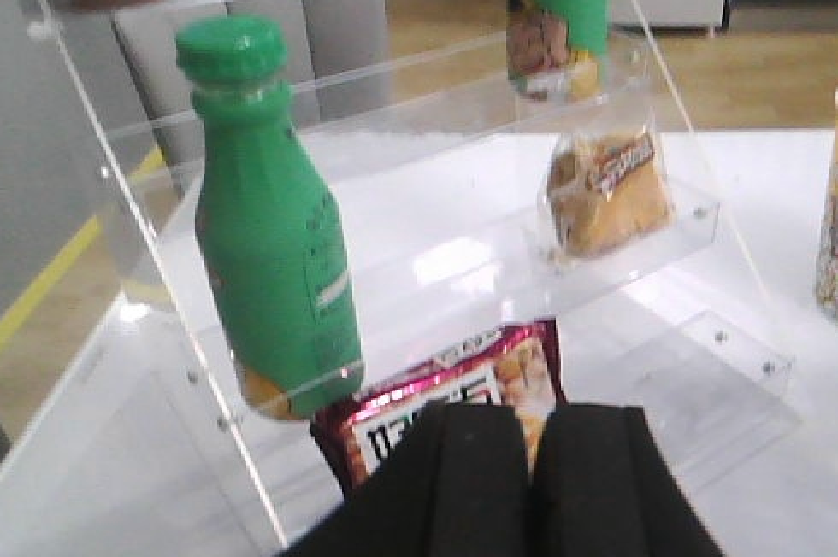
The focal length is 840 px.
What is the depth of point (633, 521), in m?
0.087
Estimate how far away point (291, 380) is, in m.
0.418
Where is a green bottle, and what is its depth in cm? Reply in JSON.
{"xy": [269, 234], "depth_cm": 37.2}
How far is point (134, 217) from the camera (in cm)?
41.4
